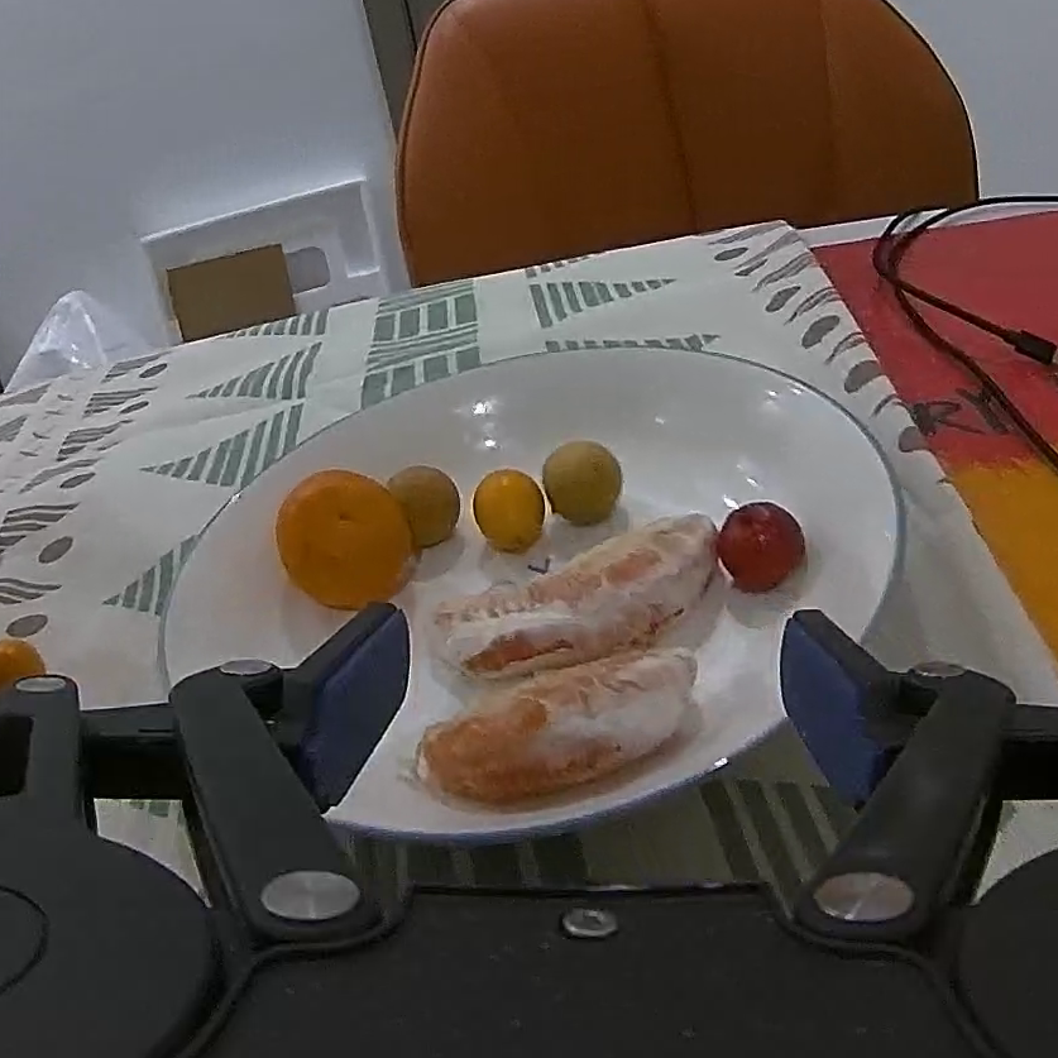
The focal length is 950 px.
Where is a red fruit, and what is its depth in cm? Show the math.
Pixel: (762, 547)
Opposite edges: (725, 567), (797, 523)
Size in the image = √((797 - 725)² + (567 - 523)²) = 84 px
Real size ≈ 2.3 cm
Distance from the camera = focal length × real size / size in the image = 950 × 2.3 / 84 = 26.0 cm
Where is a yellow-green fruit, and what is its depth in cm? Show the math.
Pixel: (579, 479)
Opposite edges: (582, 440), (582, 525)
Size in the image = 525 - 440 = 85 px
Real size ≈ 2.6 cm
Distance from the camera = focal length × real size / size in the image = 950 × 2.6 / 85 = 29.1 cm
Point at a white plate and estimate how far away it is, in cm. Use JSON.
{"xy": [705, 434], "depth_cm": 30.2}
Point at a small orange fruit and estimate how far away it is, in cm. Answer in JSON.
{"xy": [341, 525], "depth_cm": 27.1}
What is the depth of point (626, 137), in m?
0.755
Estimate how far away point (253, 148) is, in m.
1.616
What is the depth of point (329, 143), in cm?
162.5
